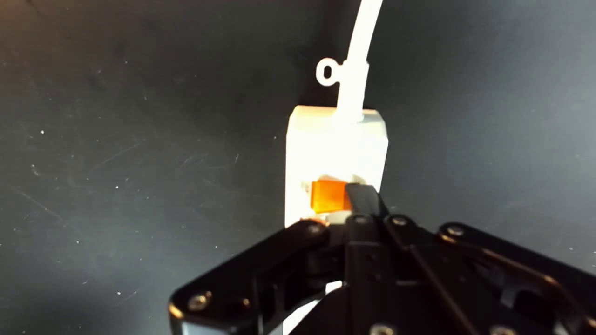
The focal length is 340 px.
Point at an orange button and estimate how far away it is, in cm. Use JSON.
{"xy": [328, 196], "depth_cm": 17.5}
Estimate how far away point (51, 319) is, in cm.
32.5
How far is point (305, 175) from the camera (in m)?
0.180
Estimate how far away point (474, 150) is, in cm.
20.3
